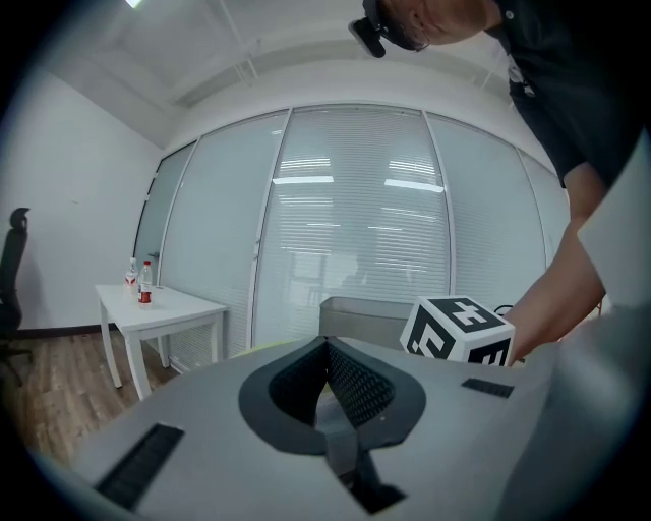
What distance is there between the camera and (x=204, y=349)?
32.20 inches

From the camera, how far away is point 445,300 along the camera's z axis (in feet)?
0.40

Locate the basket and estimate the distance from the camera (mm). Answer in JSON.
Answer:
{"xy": [363, 309], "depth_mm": 516}

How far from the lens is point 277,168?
0.92 metres

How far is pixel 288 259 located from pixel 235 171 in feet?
2.74

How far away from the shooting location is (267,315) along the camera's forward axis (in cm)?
82.9

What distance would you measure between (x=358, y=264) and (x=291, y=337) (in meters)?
0.55

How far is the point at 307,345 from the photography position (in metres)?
0.09

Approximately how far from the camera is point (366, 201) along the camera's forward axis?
31.93 inches

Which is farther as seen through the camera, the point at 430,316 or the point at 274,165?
the point at 274,165

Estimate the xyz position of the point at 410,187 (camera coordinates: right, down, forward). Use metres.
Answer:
(0.492, -0.438, 0.780)

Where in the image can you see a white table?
(163, 305)

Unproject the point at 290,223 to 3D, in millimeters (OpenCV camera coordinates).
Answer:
(-206, -229, 863)

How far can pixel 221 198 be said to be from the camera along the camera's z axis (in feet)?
3.13

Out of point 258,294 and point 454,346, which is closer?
point 454,346

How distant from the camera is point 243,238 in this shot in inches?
34.86

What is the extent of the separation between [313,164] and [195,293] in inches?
47.55

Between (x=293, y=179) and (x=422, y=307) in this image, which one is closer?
(x=422, y=307)

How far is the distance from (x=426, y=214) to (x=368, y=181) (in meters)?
0.38
